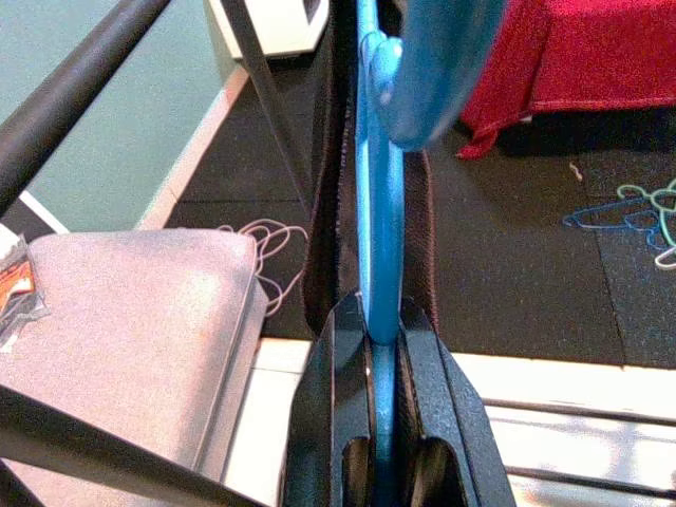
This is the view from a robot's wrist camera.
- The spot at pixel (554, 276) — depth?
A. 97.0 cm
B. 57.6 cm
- A
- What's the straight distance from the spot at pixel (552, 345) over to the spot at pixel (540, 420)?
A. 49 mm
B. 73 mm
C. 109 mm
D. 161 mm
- D
